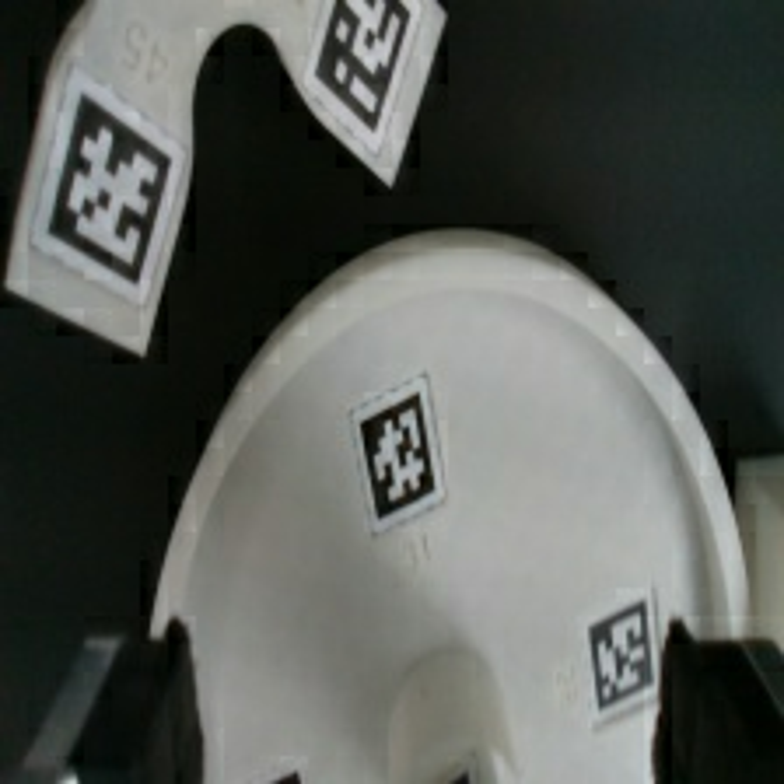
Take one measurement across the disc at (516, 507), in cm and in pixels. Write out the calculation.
Actual size ≈ 16.5 cm
Edges: (183, 507), (729, 507)
Apparent size = 729 − 183 = 546 px
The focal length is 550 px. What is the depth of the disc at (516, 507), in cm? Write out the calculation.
Distance from the camera = focal length × actual size ÷ apparent size = 550 × 16.5 ÷ 546 = 16.6 cm
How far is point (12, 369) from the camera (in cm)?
16.9
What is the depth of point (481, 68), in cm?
16.2
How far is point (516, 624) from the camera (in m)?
0.189
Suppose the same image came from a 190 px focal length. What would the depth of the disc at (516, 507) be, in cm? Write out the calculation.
Distance from the camera = focal length × actual size ÷ apparent size = 190 × 16.5 ÷ 546 = 5.7 cm
